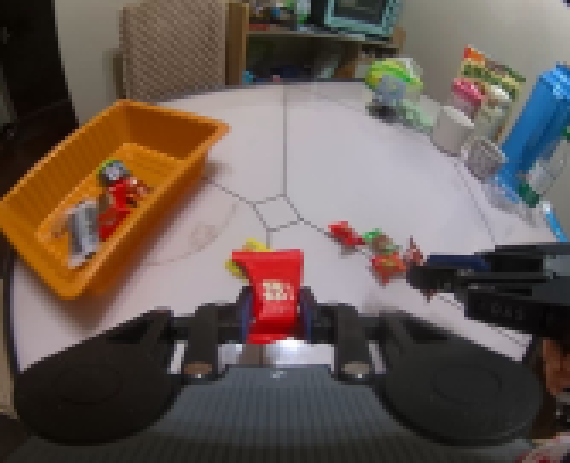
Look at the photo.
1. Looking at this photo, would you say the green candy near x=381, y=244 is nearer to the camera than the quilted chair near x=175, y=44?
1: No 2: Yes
2: Yes
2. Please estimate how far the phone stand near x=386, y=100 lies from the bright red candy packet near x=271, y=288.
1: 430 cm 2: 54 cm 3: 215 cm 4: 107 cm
2: 54 cm
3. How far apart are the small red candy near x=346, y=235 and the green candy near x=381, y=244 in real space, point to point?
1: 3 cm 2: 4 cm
2: 4 cm
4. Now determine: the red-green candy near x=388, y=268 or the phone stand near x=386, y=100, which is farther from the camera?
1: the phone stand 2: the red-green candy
1: the phone stand
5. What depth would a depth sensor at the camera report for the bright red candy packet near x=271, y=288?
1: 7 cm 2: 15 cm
2: 15 cm
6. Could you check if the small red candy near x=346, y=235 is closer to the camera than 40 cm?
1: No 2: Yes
2: Yes
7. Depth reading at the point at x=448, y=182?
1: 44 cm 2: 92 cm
1: 44 cm
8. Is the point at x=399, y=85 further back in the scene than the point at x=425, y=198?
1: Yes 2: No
1: Yes
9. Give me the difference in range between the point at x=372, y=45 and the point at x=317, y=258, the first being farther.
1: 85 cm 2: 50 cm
1: 85 cm
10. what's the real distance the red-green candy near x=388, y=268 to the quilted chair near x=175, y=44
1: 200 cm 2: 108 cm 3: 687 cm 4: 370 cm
2: 108 cm
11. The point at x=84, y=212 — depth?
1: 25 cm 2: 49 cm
1: 25 cm
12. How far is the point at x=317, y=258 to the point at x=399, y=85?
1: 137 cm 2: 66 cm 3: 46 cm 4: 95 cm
3: 46 cm
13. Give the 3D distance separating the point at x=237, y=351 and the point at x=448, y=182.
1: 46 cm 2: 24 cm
1: 46 cm
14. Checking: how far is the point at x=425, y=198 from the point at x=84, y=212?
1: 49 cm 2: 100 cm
1: 49 cm
